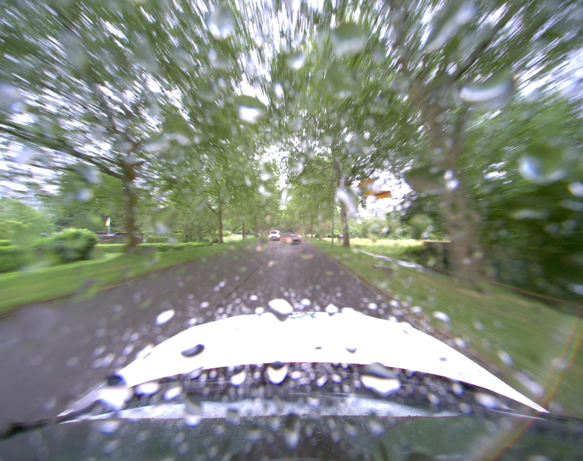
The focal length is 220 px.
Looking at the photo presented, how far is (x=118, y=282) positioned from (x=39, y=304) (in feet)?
6.44

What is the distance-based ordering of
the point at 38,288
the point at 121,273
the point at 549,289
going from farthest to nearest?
the point at 549,289 > the point at 121,273 > the point at 38,288

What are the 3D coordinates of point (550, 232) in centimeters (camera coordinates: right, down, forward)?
(949, 13, 814)

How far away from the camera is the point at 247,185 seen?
30.0m

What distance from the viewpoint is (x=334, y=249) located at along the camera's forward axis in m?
15.7

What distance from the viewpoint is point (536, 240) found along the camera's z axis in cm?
864

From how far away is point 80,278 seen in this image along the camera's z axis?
6383 millimetres

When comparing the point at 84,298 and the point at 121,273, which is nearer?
the point at 84,298

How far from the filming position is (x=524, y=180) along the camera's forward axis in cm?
834

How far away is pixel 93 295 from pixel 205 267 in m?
4.37

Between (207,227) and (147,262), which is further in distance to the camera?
(207,227)

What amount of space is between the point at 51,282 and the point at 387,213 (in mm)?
21820

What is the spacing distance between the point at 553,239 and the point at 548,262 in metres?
2.05

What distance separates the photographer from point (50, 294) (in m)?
4.99

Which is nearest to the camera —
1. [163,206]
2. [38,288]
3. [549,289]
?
[38,288]

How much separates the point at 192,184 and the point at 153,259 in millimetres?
13358

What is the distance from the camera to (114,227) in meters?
53.8

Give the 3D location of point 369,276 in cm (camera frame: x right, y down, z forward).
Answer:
(228, 144, 672)

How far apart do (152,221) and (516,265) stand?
42862 millimetres

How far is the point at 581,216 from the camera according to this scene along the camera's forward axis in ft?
23.3

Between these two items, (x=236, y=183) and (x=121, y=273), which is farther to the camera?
(x=236, y=183)

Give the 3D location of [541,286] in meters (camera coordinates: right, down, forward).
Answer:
(10.01, 2.29, 8.87)

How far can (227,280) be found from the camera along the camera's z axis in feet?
22.7
